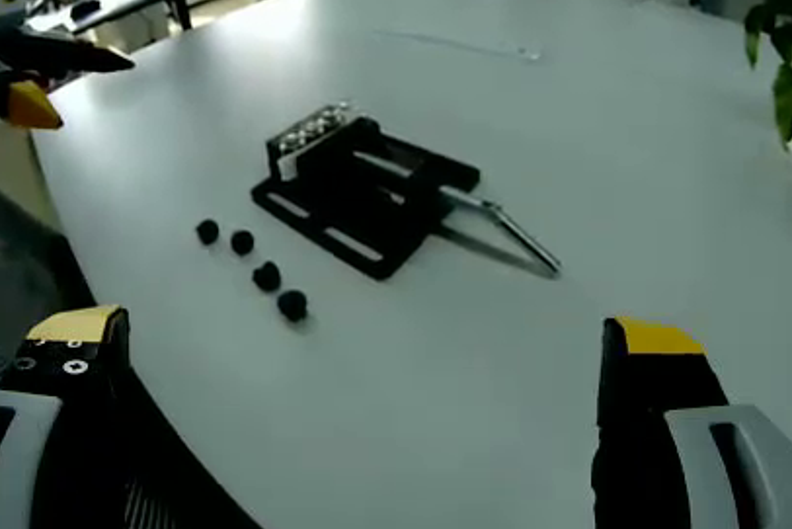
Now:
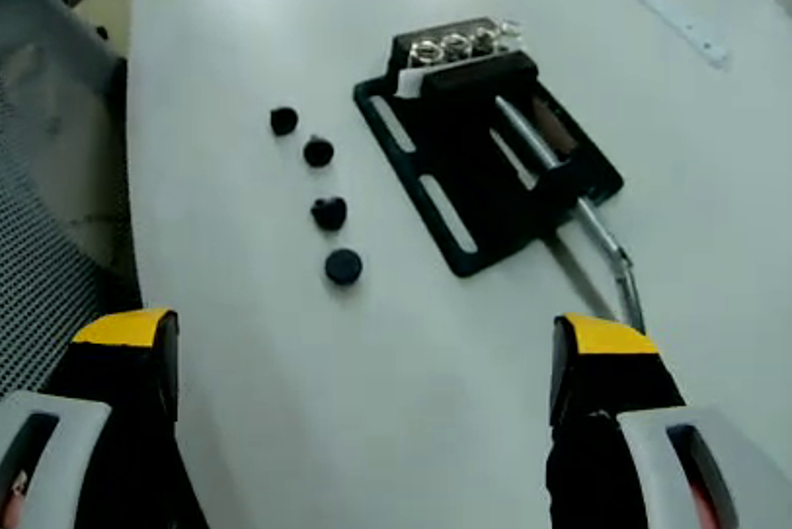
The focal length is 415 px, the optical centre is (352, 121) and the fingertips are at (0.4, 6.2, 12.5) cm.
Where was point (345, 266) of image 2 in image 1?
[294, 302]
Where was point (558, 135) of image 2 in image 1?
[410, 160]
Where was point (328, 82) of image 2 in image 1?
[229, 193]
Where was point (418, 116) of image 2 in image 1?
[301, 191]
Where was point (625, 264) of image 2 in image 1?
[495, 209]
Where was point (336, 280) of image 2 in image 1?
[290, 316]
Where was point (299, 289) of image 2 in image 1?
[265, 336]
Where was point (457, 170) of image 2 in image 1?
[346, 213]
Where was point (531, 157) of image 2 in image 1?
[393, 178]
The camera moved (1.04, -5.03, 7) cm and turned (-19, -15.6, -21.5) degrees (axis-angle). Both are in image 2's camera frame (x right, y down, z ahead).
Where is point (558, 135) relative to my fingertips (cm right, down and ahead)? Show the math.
Match in image 1: (410, 160)
Lens distortion: noticeable, but triangulation still works here
Corrected for the turn = (410, 160) rotated by (19, 15.6, 21.5) degrees = (539, 64)
Shift in y = 64 − 135 = -71 px
Pixels from centre = 64 − 121 = -57 px
Depth = (focal length × move down − pixels from centre × move ahead) ÷ shift = (415 × (-5.03) − (-57) × 7) ÷ (-71) = (-2087.45 − (-399)) ÷ (-71) = -1688.45 ÷ (-71) = 23.8 cm
Right of the camera ≈ 13.0 cm
Down from the camera ≈ 0.9 cm
From the fingertips = (right, down, depth) − fingertips = (13.0, 0.9, 23.8) − (0.4, 6.2, 12.5) = (12.6, -5.3, 11.3) cm
Is that point where the fingertips would close? no
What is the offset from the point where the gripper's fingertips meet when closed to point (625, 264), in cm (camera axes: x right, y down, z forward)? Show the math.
Match in image 1: (495, 209)
Lens distortion: too large to triangulate
Depth by eye ≈ 17.2 cm
Right of the camera ≈ 14.1 cm
Down from the camera ≈ 7.4 cm
From the fingertips = (right, down, depth) − fingertips = (14.1, 7.4, 17.2) − (0.4, 6.2, 12.5) = (13.7, 1.2, 4.7) cm
Is that point where the fingertips would close? no
